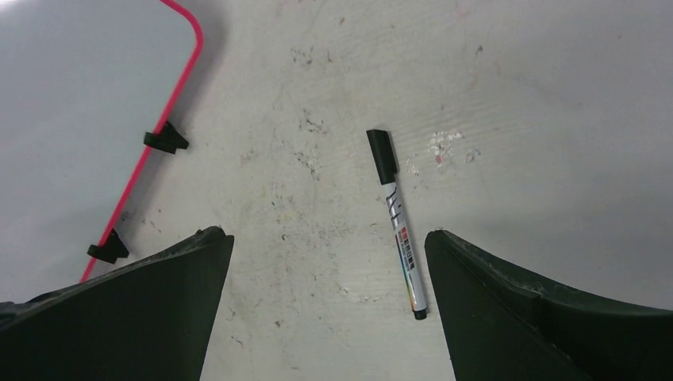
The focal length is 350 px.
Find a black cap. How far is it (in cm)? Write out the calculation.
Position in the image: (379, 138)
Edges: (376, 129), (390, 181)
Size in the image = √((390 − 376)² + (181 − 129)²) = 54 px
True size ≈ 3.9 cm
Depth = focal length × true size / size in the image = 350 × 3.9 / 54 = 25.3 cm
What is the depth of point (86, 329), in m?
0.061
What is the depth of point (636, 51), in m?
0.187
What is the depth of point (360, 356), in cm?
27.8
